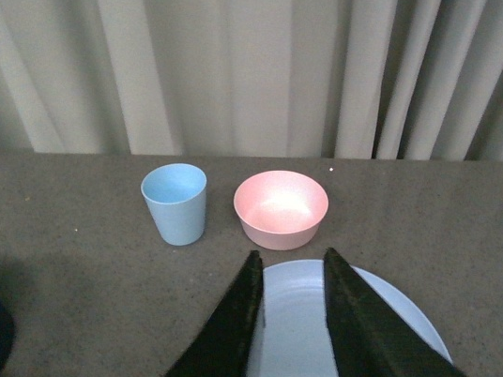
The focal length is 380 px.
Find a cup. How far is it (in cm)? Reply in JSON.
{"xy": [174, 189], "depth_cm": 47.1}
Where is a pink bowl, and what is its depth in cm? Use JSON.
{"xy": [281, 205], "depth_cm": 52.0}
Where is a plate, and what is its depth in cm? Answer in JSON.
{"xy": [301, 285], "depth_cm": 40.5}
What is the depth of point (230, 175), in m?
0.588
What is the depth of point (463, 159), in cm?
64.3
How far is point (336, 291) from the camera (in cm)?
8.4
